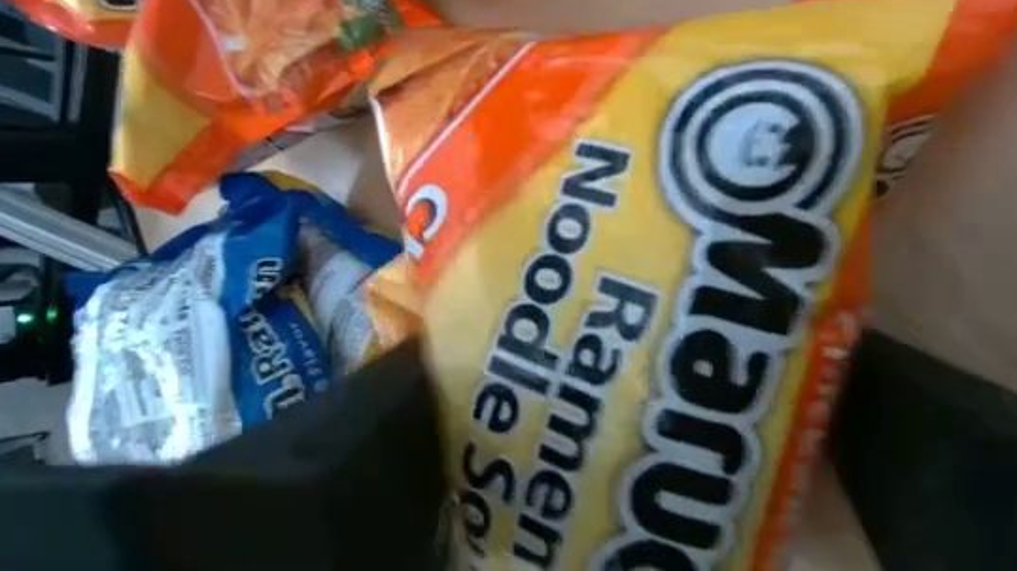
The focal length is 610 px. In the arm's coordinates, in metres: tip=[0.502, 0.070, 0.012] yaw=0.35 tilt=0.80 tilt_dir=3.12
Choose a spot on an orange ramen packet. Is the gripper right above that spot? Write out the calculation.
Orange ramen packet: at (276, 4)
Where the gripper would land: (704, 321)
Error right in the image ~ -0.113 m
Error up in the image ~ 0.075 m
Image right, in the arm's axes = (cos(yaw), sin(yaw)) = (cos(0.35), sin(0.35)) = (0.939, 0.343)
Image up, in the arm's axes = (-sin(yaw), cos(yaw)) = (-0.343, 0.939)
Move = error right * image right + error up * image up = -0.113 * (0.939, 0.343) + 0.075 * (-0.343, 0.939) = (-0.132, 0.032) m
Target = tip + move = (0.502, 0.070) + (-0.132, 0.032) = (0.370, 0.102) m
Distance to move = sqrt((-0.132)**2 + 0.032**2) = 0.136 m
Lined up (within 0.02 m)? 0.136 >= 0.02, so no
